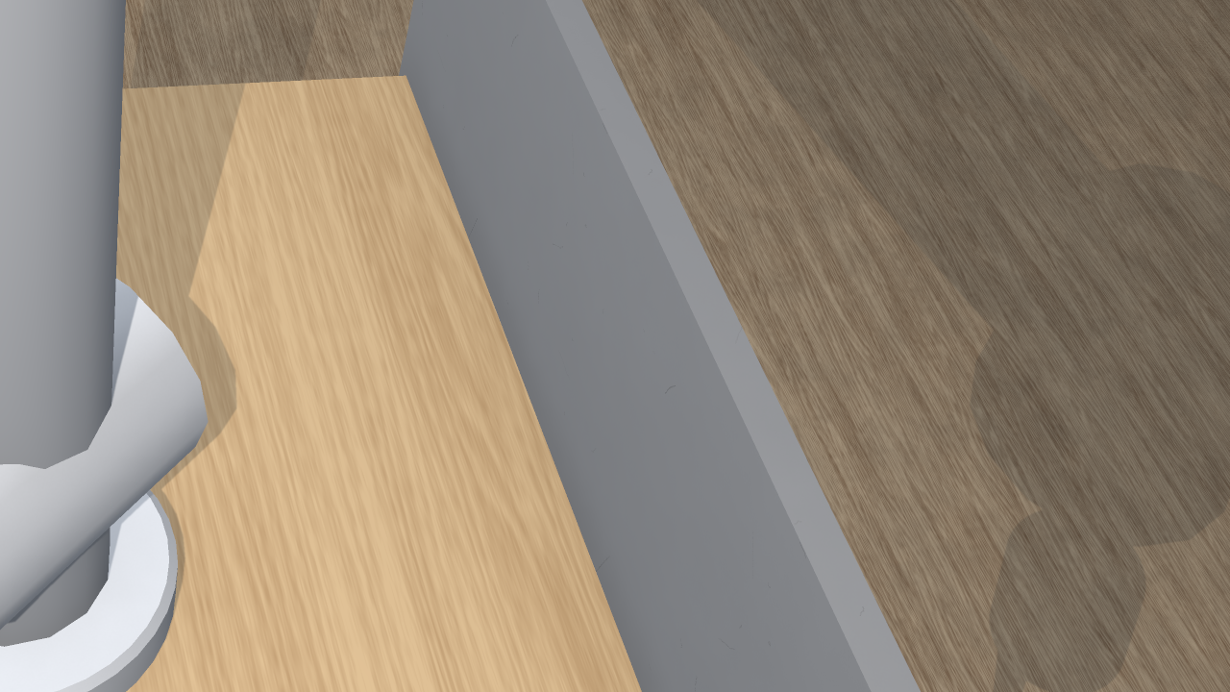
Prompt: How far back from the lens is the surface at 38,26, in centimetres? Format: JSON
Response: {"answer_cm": 40.8}

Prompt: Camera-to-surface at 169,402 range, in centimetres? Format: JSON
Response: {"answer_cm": 61.5}

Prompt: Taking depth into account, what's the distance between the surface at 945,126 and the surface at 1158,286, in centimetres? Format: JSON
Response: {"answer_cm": 37.1}

